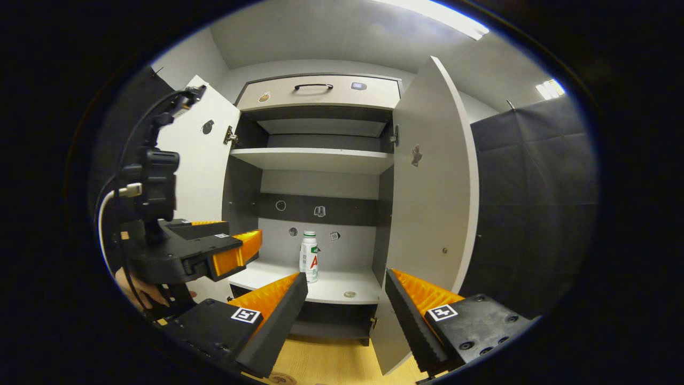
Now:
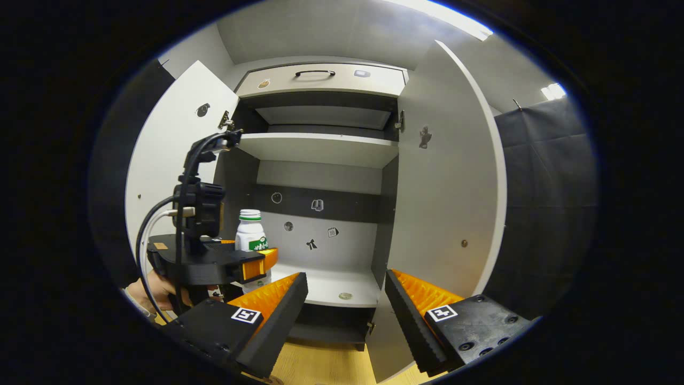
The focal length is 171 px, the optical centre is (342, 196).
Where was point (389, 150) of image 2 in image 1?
[385, 160]
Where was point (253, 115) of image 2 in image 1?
[254, 126]
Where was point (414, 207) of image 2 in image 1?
[407, 217]
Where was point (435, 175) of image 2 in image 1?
[424, 191]
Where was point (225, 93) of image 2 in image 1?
[227, 108]
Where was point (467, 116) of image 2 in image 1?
[453, 144]
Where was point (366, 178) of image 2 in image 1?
[365, 185]
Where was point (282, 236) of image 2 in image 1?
[287, 241]
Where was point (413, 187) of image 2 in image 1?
[406, 199]
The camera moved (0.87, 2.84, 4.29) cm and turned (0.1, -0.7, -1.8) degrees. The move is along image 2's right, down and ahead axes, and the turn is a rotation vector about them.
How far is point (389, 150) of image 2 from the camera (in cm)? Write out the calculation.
In image 1: (385, 160)
Lens distortion: too large to triangulate
Estimated depth ≈ 41.7 cm
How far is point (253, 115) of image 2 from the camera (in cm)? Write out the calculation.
In image 1: (254, 126)
Lens distortion: too large to triangulate
Estimated depth ≈ 47.6 cm
